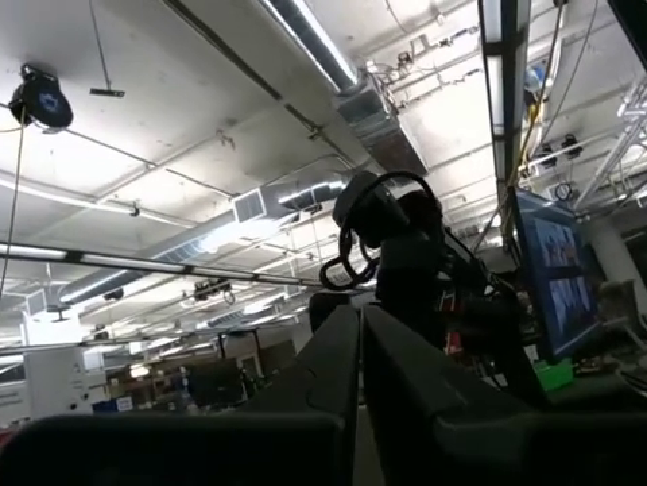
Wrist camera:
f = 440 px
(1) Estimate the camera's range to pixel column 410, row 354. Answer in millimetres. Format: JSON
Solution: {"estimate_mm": 76}
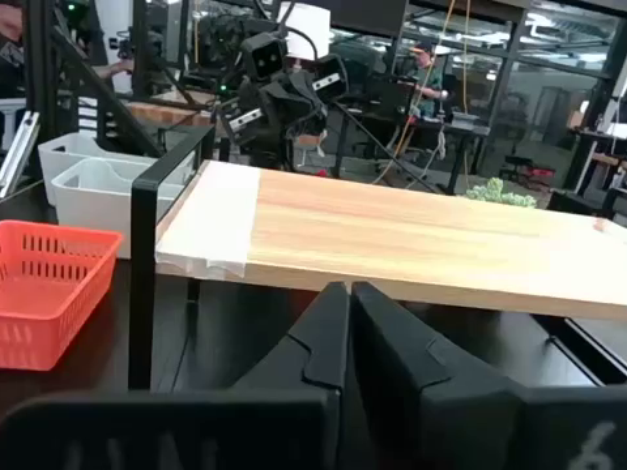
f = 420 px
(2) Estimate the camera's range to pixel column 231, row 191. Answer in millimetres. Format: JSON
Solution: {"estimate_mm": 299}
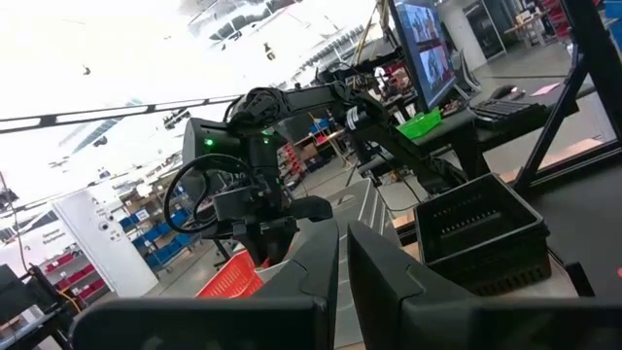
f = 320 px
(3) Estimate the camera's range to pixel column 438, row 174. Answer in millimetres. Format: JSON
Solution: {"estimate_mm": 711}
